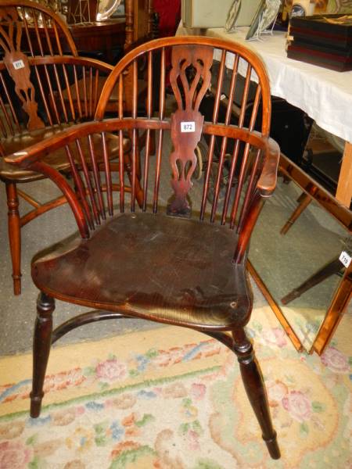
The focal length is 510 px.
the pierced splat located at (186,119) observed depth: 1.2 m
camera range to the wooden arm rest located at (269,169): 1.0 m
the spindle back located at (181,135) camera distance: 1.2 m
closer to camera (the point at (37,129) vs the point at (270,59)): The point at (270,59)
viewer distance to the point at (112,268): 1.1 m
depth at the point at (90,385): 1.3 m
